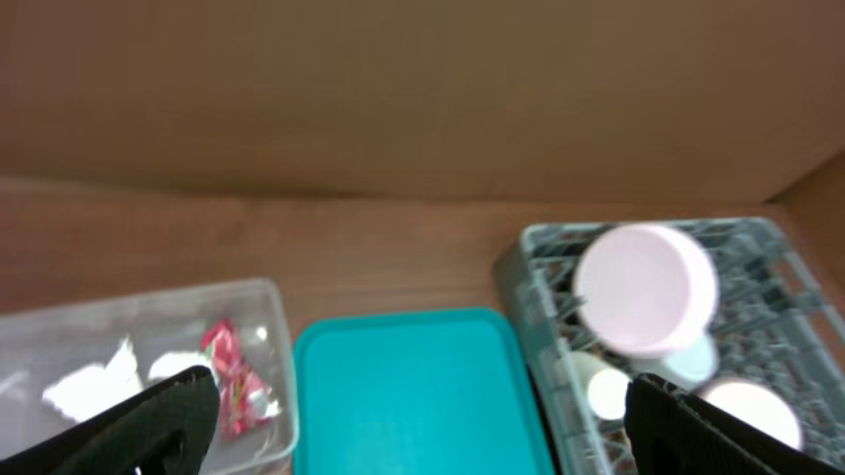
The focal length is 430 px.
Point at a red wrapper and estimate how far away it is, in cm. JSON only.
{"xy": [247, 407], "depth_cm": 47.1}
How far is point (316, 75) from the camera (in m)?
0.49
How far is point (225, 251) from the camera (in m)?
0.60
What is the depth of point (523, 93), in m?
0.55
